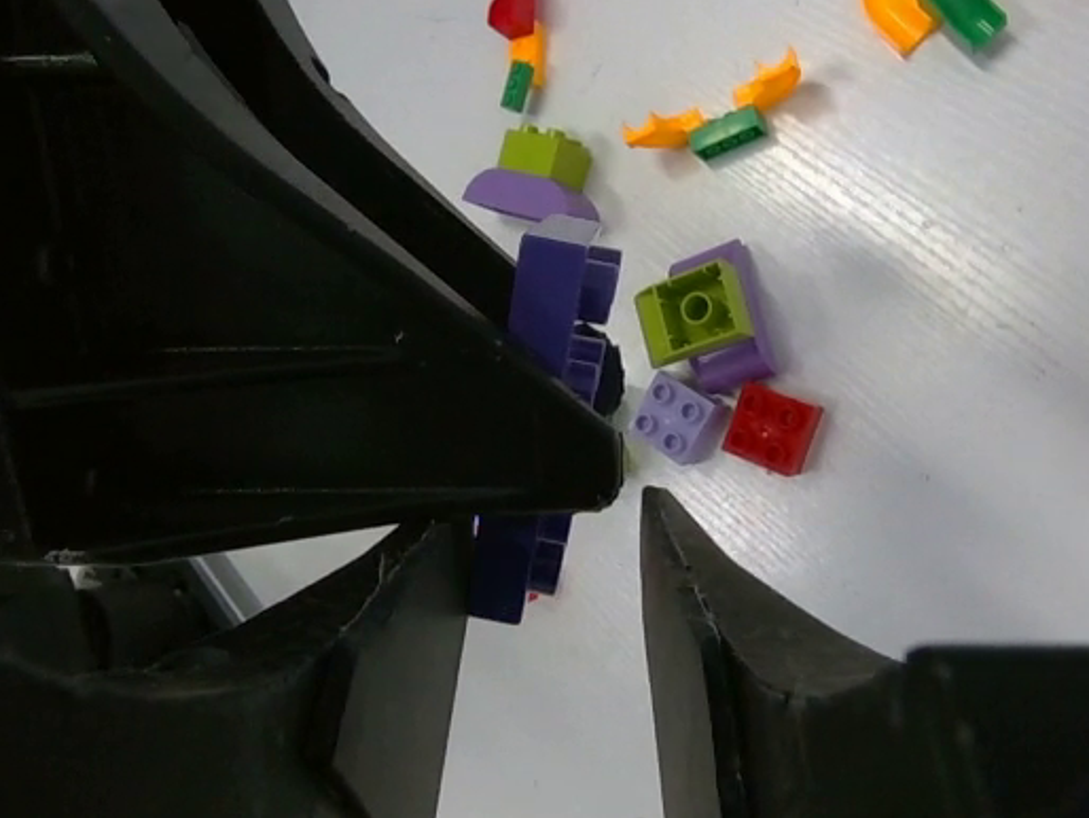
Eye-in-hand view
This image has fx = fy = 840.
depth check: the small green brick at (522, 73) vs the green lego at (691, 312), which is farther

the small green brick

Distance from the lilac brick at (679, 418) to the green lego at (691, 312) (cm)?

about 4.9 cm

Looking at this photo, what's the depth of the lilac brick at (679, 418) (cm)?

about 36.7 cm

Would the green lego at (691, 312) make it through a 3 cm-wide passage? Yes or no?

no

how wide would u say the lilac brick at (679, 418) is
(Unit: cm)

about 3.7 cm

